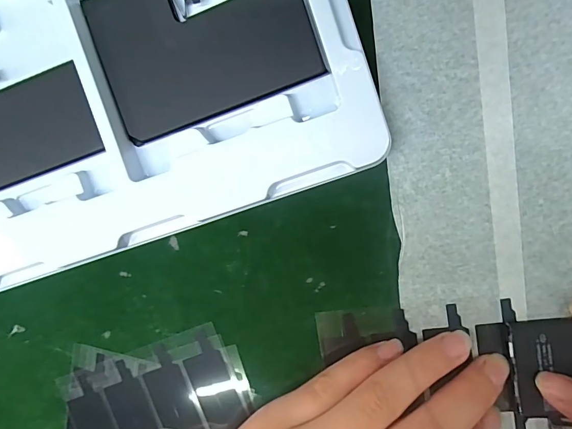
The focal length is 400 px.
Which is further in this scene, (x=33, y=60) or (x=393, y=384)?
(x=33, y=60)

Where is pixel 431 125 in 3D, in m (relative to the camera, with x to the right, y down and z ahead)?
(0.060, -0.036, 0.159)

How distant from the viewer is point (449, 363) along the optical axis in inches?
6.21

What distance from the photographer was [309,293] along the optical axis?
0.578 ft

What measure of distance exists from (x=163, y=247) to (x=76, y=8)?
10.8 centimetres

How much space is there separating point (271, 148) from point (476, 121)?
8.4 cm

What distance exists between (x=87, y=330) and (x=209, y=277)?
0.070 meters

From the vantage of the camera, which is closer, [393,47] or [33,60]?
[393,47]

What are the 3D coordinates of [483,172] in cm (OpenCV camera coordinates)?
(8.1, -1.7, 15.8)

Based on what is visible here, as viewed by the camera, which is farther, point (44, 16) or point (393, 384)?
point (44, 16)

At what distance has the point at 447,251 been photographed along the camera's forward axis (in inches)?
6.45

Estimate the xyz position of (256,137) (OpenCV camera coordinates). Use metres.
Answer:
(-0.012, -0.031, 0.158)

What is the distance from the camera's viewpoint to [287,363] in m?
0.181

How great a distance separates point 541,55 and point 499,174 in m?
0.048

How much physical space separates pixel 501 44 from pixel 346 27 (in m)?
0.062

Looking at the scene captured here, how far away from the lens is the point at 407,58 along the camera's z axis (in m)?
0.157

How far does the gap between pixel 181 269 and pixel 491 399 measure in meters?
0.139

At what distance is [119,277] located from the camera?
0.629ft

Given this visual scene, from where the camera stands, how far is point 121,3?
0.170m

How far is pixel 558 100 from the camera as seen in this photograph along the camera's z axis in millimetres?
149

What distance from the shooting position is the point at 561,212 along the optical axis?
0.154m
